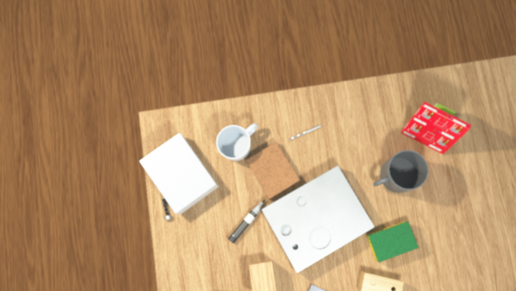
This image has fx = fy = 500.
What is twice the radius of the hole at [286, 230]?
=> roughly 2.4 cm
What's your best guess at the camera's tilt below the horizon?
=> roughly 80°
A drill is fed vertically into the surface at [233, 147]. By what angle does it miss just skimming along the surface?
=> roughly 90°
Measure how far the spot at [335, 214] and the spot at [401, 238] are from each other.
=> roughly 14.6 cm
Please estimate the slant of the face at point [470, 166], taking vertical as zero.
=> roughly 90°
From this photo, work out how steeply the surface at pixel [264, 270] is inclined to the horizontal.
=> roughly 0°
